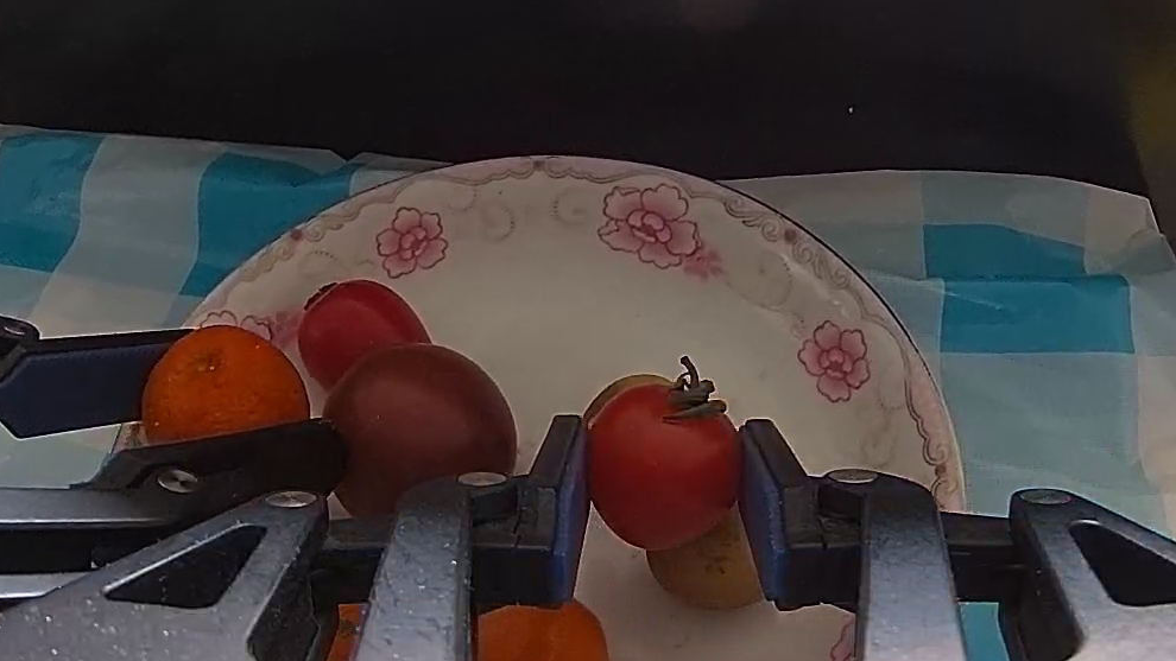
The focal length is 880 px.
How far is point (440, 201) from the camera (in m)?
0.224
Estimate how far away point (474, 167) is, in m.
0.227
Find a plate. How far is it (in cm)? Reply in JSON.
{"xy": [560, 271], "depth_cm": 22.5}
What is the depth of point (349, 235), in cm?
21.7
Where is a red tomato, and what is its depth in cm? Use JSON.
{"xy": [659, 447], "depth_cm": 12.8}
